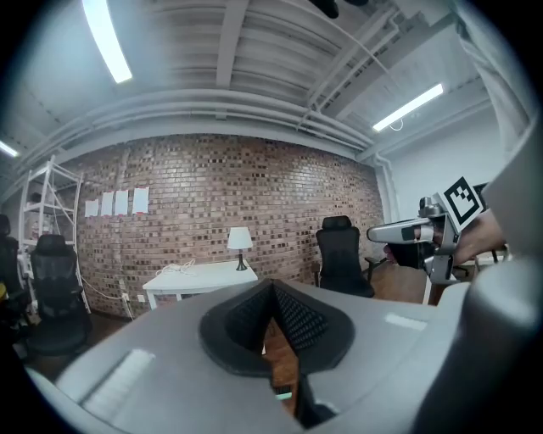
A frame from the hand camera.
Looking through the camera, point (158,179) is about 1.173 m away.
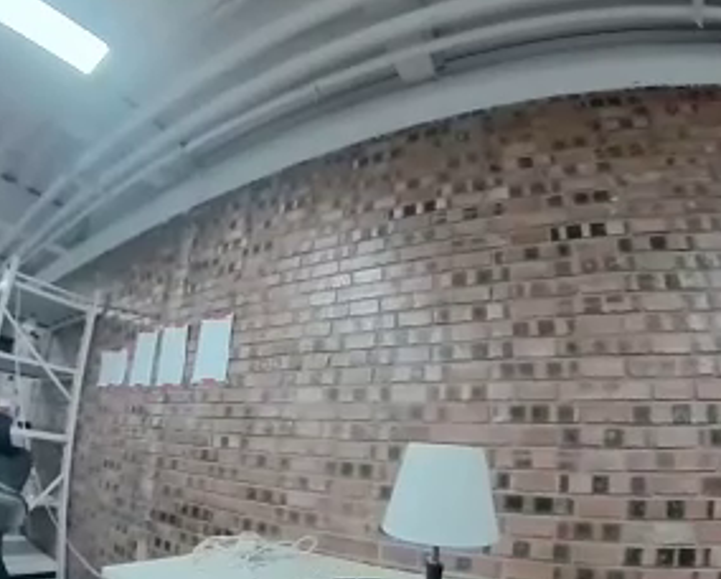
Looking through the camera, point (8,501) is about 0.177 m away.
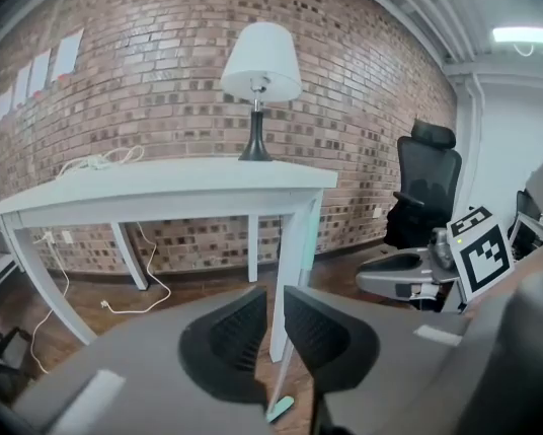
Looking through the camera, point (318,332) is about 0.069 m away.
